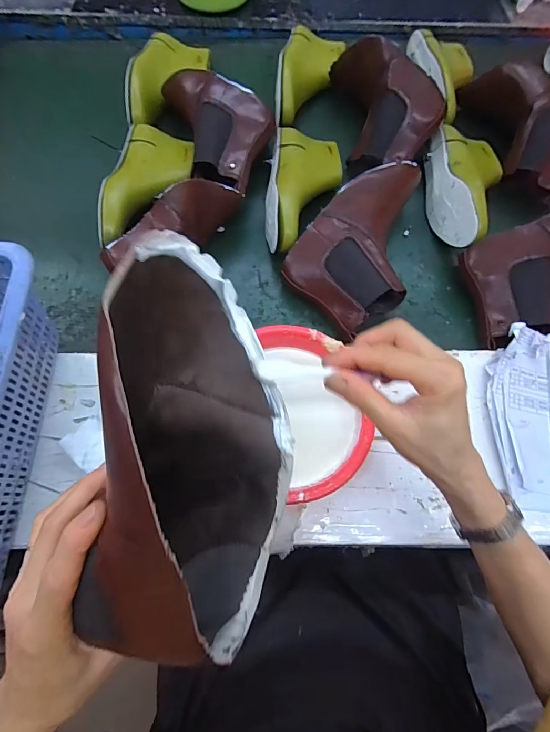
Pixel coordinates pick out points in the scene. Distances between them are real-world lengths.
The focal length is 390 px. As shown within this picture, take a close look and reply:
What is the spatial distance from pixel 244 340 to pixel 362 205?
378mm

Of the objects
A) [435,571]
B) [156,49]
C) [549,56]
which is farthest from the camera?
[549,56]

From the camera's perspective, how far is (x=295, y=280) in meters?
0.563

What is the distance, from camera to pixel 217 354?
0.926 ft

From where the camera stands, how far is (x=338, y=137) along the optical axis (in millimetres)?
715

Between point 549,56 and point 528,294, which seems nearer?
point 528,294

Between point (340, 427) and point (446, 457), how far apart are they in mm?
163

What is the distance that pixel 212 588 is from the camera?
0.264 m

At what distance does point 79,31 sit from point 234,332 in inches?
36.79

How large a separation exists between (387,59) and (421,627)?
796 millimetres

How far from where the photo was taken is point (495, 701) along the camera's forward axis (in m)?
0.613

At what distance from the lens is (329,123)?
0.729 meters

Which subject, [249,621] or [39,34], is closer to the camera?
[249,621]

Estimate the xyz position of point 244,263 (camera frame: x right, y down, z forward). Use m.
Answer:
(-0.049, -0.162, 0.617)

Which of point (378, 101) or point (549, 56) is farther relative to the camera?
point (549, 56)

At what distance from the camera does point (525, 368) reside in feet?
1.685

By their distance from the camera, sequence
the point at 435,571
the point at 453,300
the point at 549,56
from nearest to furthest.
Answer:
the point at 435,571
the point at 453,300
the point at 549,56

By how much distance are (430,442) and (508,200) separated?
0.576 m

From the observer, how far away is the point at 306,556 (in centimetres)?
51.0

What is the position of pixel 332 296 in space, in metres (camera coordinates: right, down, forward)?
(0.079, -0.095, 0.536)

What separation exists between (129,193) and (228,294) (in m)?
0.400

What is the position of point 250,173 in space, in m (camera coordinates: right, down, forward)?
(-0.040, -0.307, 0.618)

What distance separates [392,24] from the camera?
82.5cm
